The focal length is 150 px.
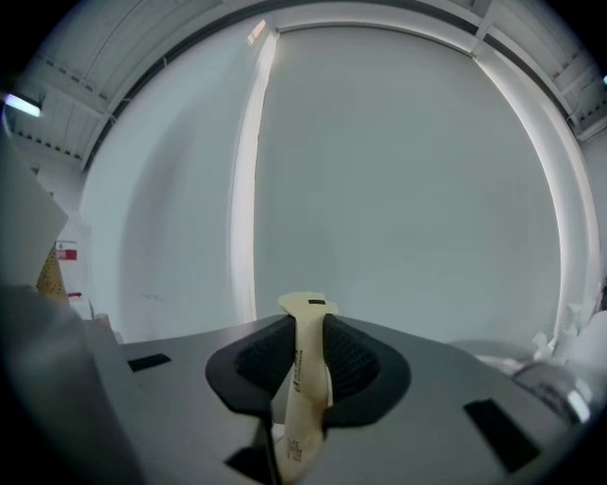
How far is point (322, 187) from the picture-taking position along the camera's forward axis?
323 mm

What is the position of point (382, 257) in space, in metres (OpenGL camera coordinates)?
(0.164, -0.032, -0.287)

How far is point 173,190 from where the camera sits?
0.597 feet

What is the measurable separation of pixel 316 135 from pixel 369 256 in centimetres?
33.1

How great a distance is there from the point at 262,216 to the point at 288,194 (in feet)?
0.26

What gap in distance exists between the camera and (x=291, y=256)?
1.053 feet

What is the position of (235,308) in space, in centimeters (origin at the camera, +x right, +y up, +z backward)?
(-13.9, -13.4, -27.8)

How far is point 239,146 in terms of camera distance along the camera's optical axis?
311 mm

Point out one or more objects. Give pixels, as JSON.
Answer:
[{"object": "cream toothbrush handle", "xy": [305, 373]}]

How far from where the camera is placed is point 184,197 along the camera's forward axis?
0.19 metres

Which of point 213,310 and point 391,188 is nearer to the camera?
point 213,310

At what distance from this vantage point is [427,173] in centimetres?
28.1

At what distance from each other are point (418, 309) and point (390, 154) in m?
0.37

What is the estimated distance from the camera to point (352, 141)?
322 millimetres

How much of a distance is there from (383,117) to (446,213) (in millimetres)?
310

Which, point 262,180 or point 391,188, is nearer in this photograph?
point 391,188

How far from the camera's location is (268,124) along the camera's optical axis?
0.37 metres

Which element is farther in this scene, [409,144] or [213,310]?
[409,144]
